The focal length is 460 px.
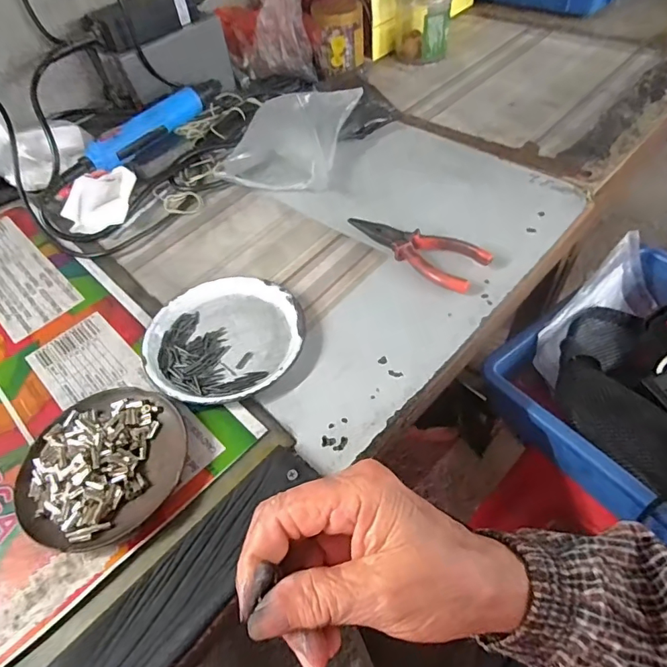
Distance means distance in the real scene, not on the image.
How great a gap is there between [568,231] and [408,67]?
43.8 centimetres

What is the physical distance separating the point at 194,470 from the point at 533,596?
0.742 feet

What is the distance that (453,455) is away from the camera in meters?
0.992

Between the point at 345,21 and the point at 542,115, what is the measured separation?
12.27 inches

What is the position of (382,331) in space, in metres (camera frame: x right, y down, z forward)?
(0.043, -0.002, 0.400)

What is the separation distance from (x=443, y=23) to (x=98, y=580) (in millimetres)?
805

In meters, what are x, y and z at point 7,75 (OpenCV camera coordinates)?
(-0.406, -0.321, 0.572)

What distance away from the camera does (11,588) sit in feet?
0.956

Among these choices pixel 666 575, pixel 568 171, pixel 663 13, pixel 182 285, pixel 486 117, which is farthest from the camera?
pixel 663 13

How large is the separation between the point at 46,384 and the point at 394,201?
1.254 feet

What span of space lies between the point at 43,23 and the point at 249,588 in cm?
68.7

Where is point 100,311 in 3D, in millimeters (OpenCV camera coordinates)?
(-221, -21, 437)

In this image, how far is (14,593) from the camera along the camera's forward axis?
0.289m

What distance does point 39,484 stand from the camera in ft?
1.043

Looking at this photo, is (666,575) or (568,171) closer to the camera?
(666,575)

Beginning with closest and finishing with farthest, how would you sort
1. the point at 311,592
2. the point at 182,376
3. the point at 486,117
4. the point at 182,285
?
the point at 311,592
the point at 182,376
the point at 182,285
the point at 486,117

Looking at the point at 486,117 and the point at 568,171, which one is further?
the point at 486,117

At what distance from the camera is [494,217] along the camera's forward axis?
48.5cm

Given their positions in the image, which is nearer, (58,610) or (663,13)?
(58,610)

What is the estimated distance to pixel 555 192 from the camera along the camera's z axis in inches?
19.79

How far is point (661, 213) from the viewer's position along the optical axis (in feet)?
4.722

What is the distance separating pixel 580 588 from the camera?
213 millimetres

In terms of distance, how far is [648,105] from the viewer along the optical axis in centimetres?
60.9
